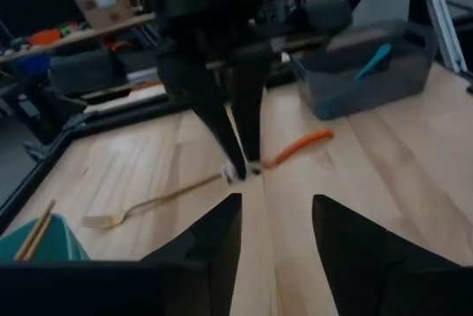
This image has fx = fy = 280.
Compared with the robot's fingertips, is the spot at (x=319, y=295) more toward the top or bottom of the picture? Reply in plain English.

The spot at (x=319, y=295) is closer to the bottom edge than the robot's fingertips.

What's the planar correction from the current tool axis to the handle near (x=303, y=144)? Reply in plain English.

Aligning the claw with the handle near (x=303, y=144) in the end effector's frame takes 56 mm right and 61 mm down.

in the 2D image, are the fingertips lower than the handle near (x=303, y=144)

Yes.

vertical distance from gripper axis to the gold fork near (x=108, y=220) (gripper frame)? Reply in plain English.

Seen from the wrist camera, the gold fork near (x=108, y=220) sits off the gripper axis vertically, at 145 mm down.

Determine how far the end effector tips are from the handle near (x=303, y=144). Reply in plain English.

The gap between the jaw tips and the handle near (x=303, y=144) is about 305 mm.

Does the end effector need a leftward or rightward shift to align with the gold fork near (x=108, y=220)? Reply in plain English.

To grasp the gold fork near (x=108, y=220), the jaws have to slide left.

